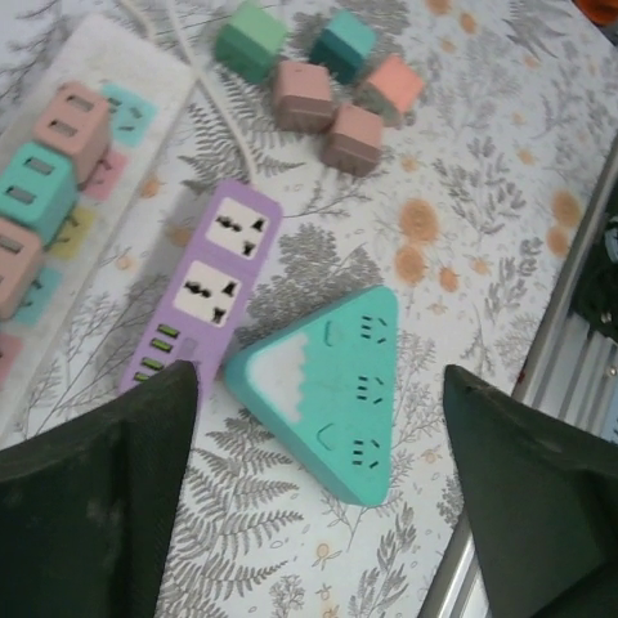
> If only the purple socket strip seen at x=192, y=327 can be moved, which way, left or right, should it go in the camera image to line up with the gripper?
Right
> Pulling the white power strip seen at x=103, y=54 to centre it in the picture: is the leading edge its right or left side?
Right
